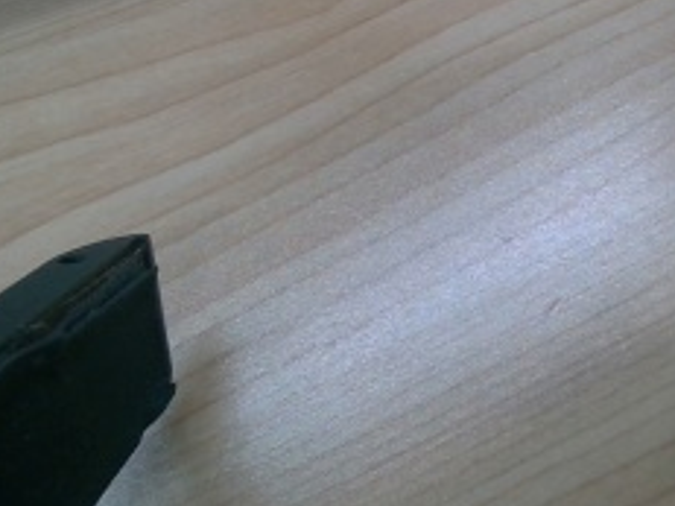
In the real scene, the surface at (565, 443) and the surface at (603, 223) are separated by 4.2 cm, point to point.
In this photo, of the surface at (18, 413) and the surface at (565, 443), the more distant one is the surface at (565, 443).
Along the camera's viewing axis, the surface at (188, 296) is 11.6 cm out.
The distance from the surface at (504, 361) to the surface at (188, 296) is 5.6 cm.
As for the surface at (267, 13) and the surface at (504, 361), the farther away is the surface at (267, 13).
